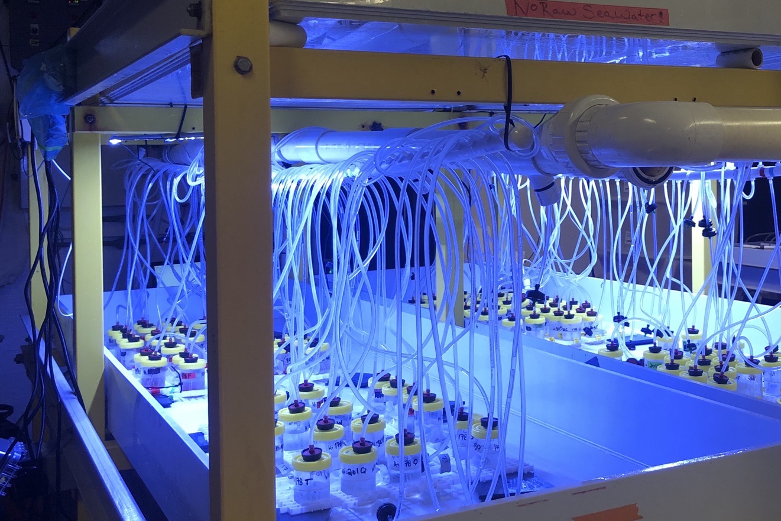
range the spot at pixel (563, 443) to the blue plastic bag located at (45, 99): 5.0 ft
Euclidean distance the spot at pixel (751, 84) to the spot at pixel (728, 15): 0.5 ft
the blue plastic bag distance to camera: 9.6 ft
